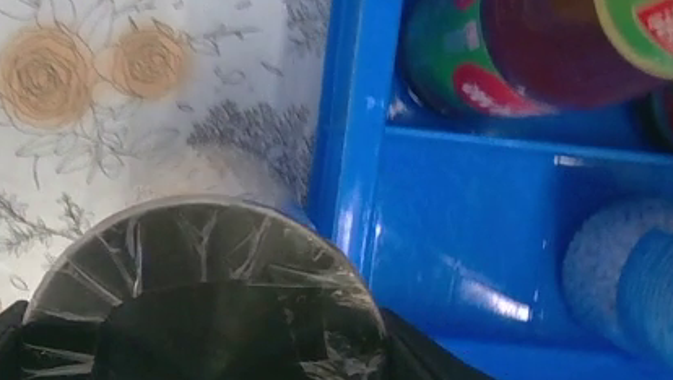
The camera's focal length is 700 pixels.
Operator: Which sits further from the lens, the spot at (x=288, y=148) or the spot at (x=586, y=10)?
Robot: The spot at (x=288, y=148)
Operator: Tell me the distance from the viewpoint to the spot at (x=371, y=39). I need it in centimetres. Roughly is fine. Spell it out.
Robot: Twenty centimetres
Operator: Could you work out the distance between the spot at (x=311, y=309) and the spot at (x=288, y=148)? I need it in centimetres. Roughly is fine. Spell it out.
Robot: Sixteen centimetres
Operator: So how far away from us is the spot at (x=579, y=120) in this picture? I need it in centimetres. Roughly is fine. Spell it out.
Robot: Twenty-nine centimetres
